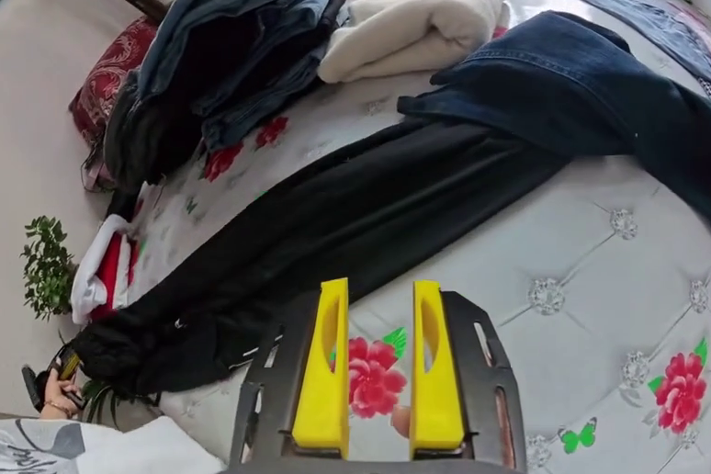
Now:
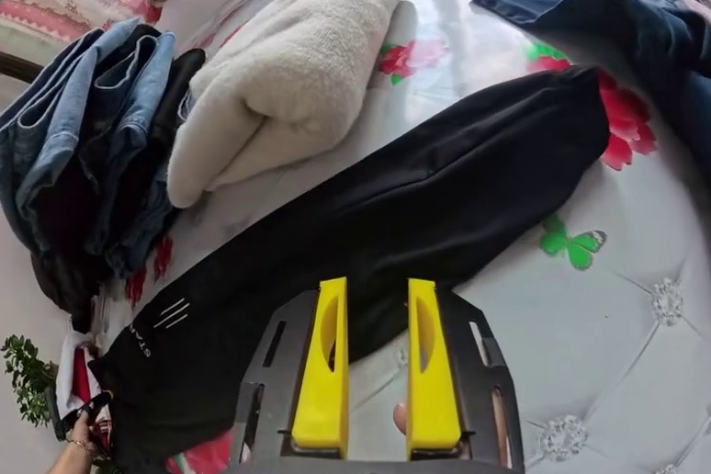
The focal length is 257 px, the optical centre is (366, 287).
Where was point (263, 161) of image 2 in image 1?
[412, 62]
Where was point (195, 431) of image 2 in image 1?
[289, 251]
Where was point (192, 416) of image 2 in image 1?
[293, 234]
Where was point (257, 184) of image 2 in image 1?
[398, 79]
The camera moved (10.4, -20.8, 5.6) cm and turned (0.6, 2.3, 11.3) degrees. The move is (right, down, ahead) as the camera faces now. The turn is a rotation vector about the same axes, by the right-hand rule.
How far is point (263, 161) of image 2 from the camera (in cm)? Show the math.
Same point in image 1: (412, 62)
Lens distortion: too large to triangulate
Estimated depth ≈ 25.1 cm
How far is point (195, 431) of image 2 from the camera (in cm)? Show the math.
Same point in image 1: (289, 251)
Lens distortion: too large to triangulate
Estimated depth ≈ 26.1 cm
